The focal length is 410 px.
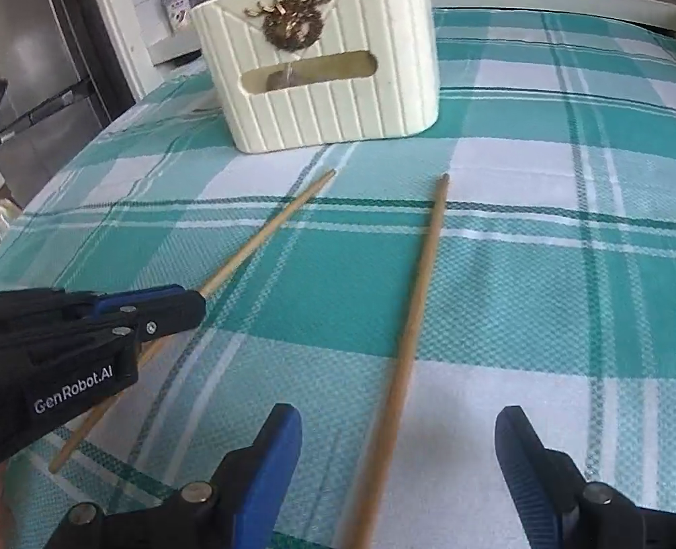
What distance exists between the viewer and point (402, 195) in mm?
226

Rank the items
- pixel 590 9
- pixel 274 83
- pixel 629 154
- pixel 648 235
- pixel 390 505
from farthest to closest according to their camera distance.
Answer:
pixel 590 9 > pixel 274 83 > pixel 629 154 > pixel 648 235 > pixel 390 505

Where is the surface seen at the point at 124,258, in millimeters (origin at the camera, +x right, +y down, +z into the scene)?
(-146, -13, 255)

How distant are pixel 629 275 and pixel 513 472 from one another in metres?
0.124

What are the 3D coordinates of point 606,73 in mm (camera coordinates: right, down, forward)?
(255, -207, 309)

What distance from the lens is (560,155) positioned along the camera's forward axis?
0.733 ft

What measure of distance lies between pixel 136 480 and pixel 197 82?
0.559 m

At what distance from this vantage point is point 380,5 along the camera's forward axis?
20.5 centimetres

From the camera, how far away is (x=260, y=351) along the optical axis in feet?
0.568

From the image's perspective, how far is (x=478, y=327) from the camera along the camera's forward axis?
15.4 cm

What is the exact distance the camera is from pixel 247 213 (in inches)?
9.77

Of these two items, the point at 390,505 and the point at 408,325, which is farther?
the point at 408,325

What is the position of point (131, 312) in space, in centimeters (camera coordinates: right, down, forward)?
(-8.3, 1.4, 14.9)

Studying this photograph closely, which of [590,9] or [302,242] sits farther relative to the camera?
[590,9]

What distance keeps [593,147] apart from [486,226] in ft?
0.378

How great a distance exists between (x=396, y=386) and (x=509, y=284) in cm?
6.7

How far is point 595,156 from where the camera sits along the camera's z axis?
0.216 metres

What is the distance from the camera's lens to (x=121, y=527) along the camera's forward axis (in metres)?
0.063

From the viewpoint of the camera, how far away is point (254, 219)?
0.792 feet

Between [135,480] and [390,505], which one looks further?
[135,480]

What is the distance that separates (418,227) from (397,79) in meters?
0.109

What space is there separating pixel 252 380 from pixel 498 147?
0.200m

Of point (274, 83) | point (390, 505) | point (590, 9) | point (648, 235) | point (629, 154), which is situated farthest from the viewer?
point (590, 9)
